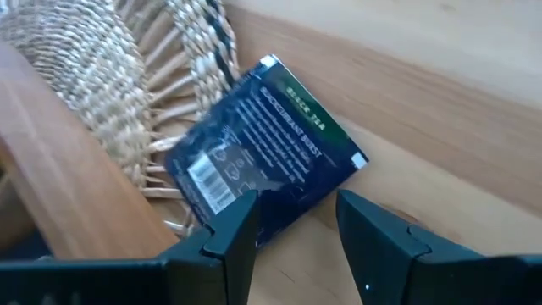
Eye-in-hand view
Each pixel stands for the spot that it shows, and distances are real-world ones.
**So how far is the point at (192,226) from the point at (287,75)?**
8.7 centimetres

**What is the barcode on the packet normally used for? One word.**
Scanning

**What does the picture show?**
A gripper's dark fingers are near a dark blue sachet lying on a wooden surface beside a woven item.

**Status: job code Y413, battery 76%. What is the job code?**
The job code is Y413.

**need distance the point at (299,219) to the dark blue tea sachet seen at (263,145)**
3.7 centimetres

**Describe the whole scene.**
A dark blue sachet with pale printing and a barcode lies on a light wooden surface, partly against a woven basket-like item. A smooth brown wooden piece crosses the left side. Two dark gripper fingers reach in from the bottom edge.

